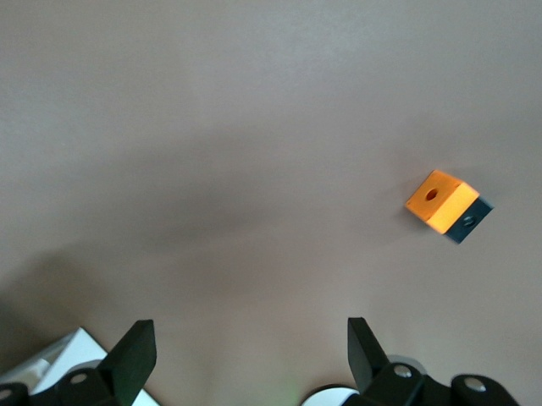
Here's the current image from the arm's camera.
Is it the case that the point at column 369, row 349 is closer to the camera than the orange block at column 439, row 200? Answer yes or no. yes
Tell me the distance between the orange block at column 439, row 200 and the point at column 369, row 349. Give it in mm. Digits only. 392
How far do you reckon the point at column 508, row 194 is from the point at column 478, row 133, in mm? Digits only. 121
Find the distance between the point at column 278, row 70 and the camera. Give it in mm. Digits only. 444
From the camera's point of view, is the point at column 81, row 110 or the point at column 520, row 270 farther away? point at column 520, row 270
